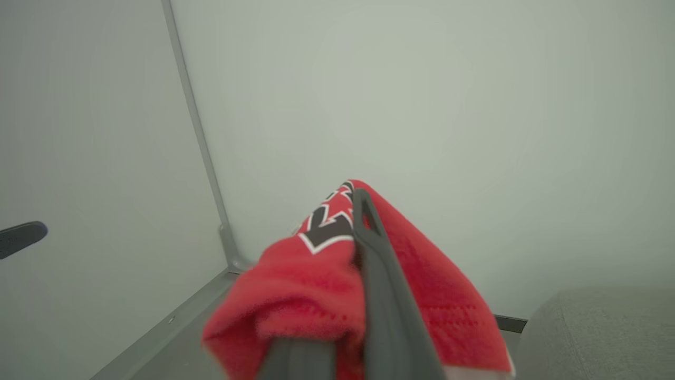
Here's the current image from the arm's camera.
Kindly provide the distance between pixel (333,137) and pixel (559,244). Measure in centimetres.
59.8 centimeters
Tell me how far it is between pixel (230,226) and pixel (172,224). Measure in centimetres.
23.6 centimeters
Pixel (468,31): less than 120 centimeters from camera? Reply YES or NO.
YES
